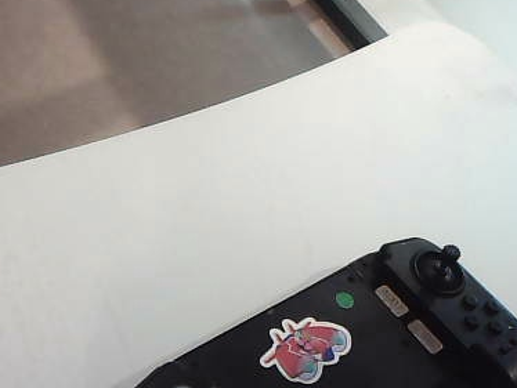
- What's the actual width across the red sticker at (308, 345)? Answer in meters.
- My estimate is 0.036 meters.
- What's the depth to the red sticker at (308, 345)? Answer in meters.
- Depth: 0.320 meters.
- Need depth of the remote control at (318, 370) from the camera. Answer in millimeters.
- Approximately 311 millimeters.
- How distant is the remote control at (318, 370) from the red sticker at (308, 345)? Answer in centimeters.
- Looks like 1.4 centimeters.
